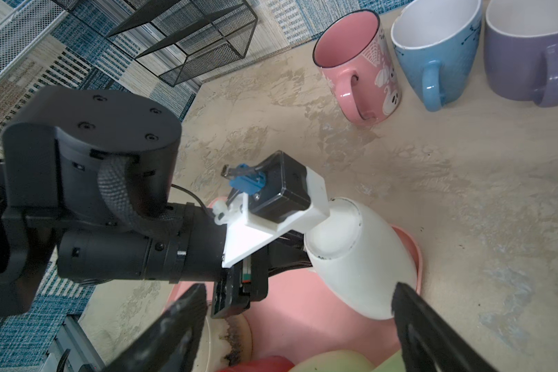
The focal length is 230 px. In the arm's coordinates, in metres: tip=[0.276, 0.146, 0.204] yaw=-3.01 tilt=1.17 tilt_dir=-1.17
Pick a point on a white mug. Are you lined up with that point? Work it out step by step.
White mug: at (359, 256)
Where the gripper would land if lowered straight down: (400, 325)
Offset right in the image ≈ 0.004 m
Offset up in the image ≈ 0.035 m
Image right, in the arm's axes = (cos(yaw), sin(yaw)) = (cos(-3.01), sin(-3.01)) = (-0.991, -0.131)
Image up, in the arm's axes = (-sin(yaw), cos(yaw)) = (0.131, -0.991)
Move = offset right * image right + offset up * image up = 0.004 * (-0.991, -0.131) + 0.035 * (0.131, -0.991) = (0.001, -0.035) m
Goal = tip + move = (0.276, 0.146) + (0.001, -0.035) = (0.277, 0.111) m
Distance to move = sqrt(0.001^2 + (-0.035)^2) = 0.035 m
Lined up (within 0.02 m)? 0.035 >= 0.02, so no
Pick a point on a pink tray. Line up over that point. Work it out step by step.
Pink tray: at (302, 323)
Where the gripper would land if lowered straight down: (400, 325)
Offset right in the image ≈ -0.109 m
Offset up in the image ≈ 0.004 m
Image right, in the arm's axes = (cos(yaw), sin(yaw)) = (cos(-3.01), sin(-3.01)) = (-0.991, -0.131)
Image up, in the arm's axes = (-sin(yaw), cos(yaw)) = (0.131, -0.991)
Move = offset right * image right + offset up * image up = -0.109 * (-0.991, -0.131) + 0.004 * (0.131, -0.991) = (0.109, 0.010) m
Goal = tip + move = (0.276, 0.146) + (0.109, 0.010) = (0.385, 0.156) m
Distance to move = sqrt(0.109^2 + 0.010^2) = 0.109 m
Lined up before moving (within 0.02 m)? 0.109 >= 0.02, so no
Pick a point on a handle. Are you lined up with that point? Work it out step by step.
Handle: at (557, 52)
Where the gripper would land if lowered straight down: (400, 325)
Offset right in the image ≈ 0.183 m
Offset up in the image ≈ 0.164 m
Image right, in the arm's axes = (cos(yaw), sin(yaw)) = (cos(-3.01), sin(-3.01)) = (-0.991, -0.131)
Image up, in the arm's axes = (-sin(yaw), cos(yaw)) = (0.131, -0.991)
Move = offset right * image right + offset up * image up = 0.183 * (-0.991, -0.131) + 0.164 * (0.131, -0.991) = (-0.160, -0.186) m
Goal = tip + move = (0.276, 0.146) + (-0.160, -0.186) = (0.116, -0.040) m
Distance to move = sqrt((-0.160)^2 + (-0.186)^2) = 0.245 m
Lined up (within 0.02 m)? 0.245 >= 0.02, so no
